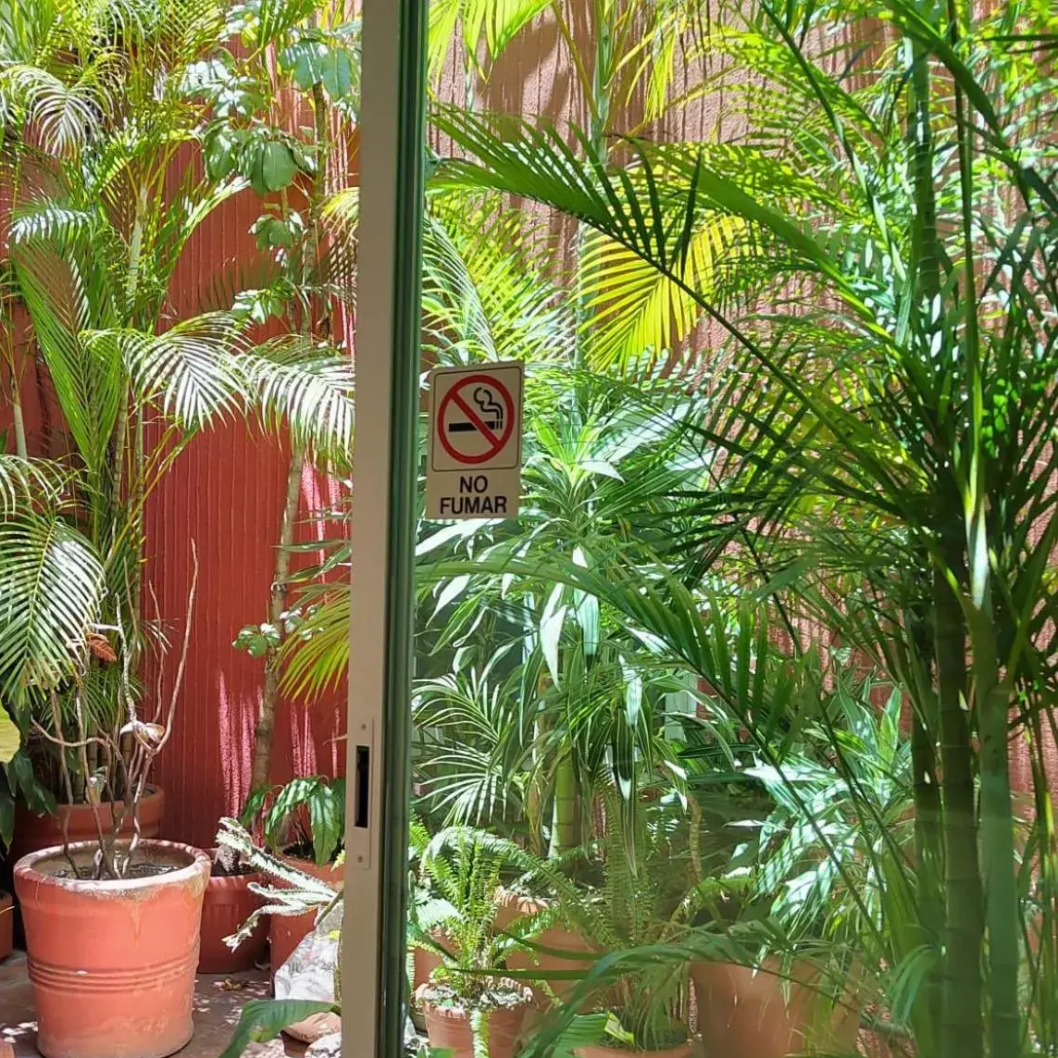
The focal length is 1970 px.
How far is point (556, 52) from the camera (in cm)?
273.1
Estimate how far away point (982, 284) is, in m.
2.543
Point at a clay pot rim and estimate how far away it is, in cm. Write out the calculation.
Position in the image: (115, 885)
Opposite edges: (15, 873), (211, 866)
Apparent size = √((211 − 15)² + (873 − 866)²) = 196 px
Physical size ≈ 46.3 cm
Depth = focal length × physical size / apparent size = 1970 × 46.3 / 196 = 465.4 cm
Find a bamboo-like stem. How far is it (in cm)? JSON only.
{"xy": [958, 894], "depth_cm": 255.9}
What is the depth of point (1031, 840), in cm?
253.0
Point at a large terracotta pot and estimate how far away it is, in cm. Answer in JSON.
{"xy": [114, 957], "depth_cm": 452.9}
